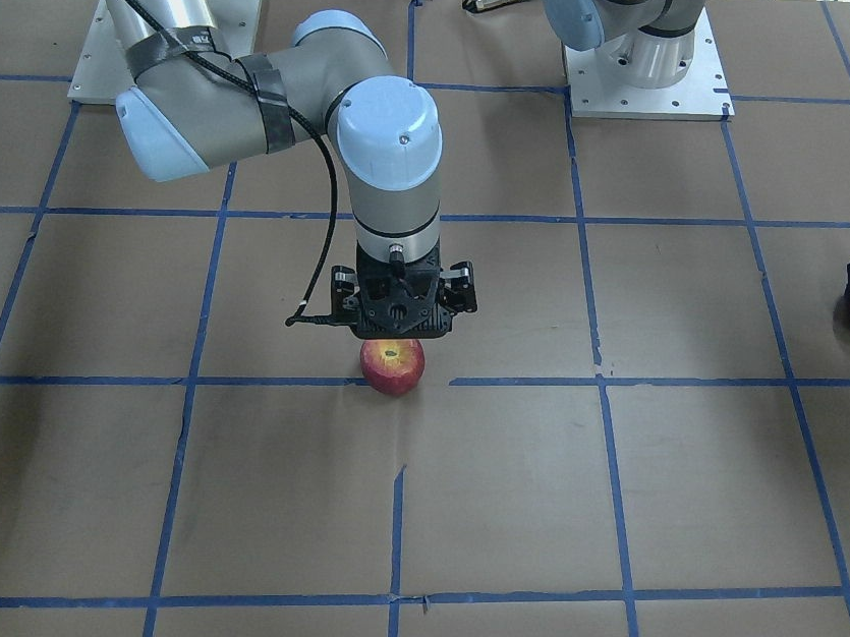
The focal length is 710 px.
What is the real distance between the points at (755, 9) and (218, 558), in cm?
117.0
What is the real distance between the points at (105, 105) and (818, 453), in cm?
107.0
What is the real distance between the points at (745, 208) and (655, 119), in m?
0.196
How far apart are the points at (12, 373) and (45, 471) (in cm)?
13.4
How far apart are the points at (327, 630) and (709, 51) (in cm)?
99.2
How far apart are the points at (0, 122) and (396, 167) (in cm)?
80.3
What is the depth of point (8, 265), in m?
0.905
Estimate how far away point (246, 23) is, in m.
1.126
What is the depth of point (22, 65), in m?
1.083
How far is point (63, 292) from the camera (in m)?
0.896
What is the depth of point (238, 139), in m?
0.569
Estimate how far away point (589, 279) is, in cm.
93.6
